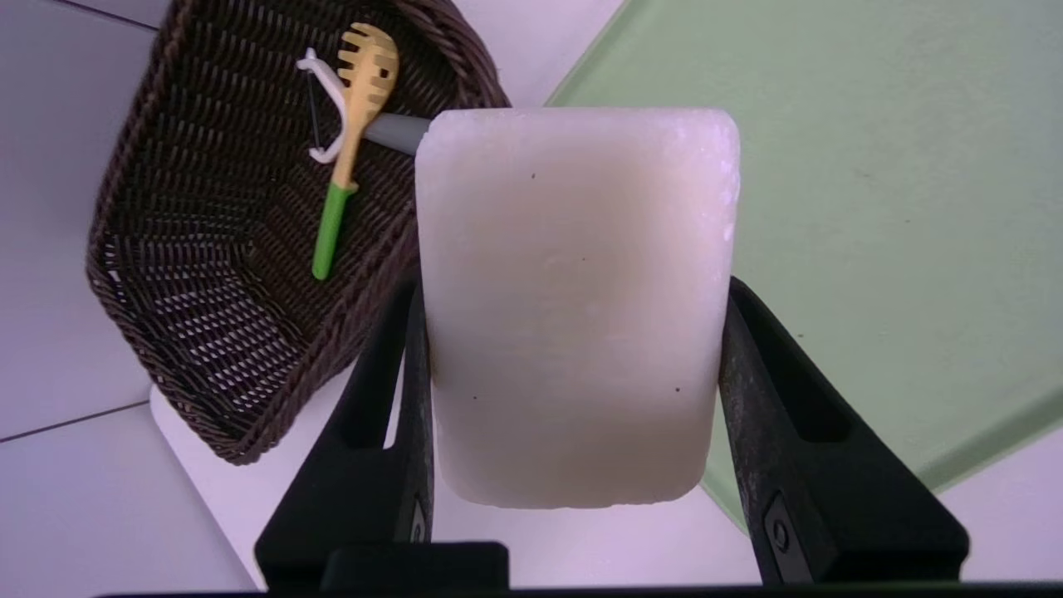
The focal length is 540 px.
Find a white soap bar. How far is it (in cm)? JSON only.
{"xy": [577, 198], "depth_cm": 10.4}
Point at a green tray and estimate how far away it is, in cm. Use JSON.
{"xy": [891, 98], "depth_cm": 23.0}
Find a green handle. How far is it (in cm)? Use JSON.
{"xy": [337, 196], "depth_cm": 34.3}
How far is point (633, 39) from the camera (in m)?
0.277
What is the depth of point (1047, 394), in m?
0.218
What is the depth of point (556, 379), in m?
0.116
